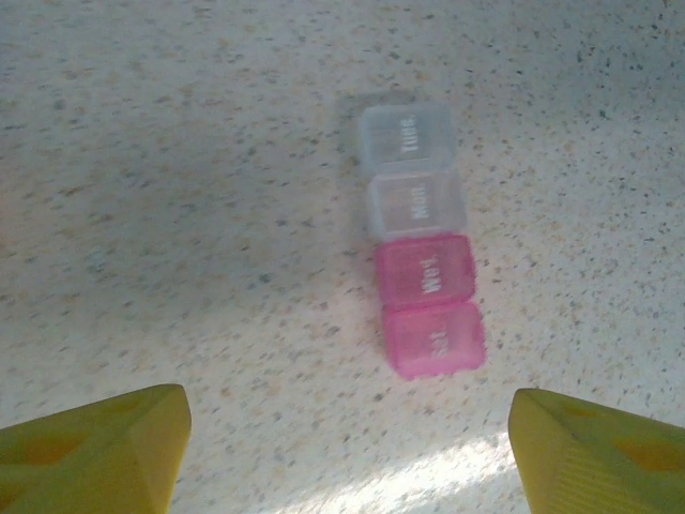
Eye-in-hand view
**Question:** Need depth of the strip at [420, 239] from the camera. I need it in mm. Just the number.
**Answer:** 173

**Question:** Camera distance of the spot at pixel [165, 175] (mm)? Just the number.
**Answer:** 185

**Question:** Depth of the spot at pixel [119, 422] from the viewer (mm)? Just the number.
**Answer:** 74

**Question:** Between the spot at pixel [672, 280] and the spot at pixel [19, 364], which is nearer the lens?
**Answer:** spot at pixel [19, 364]

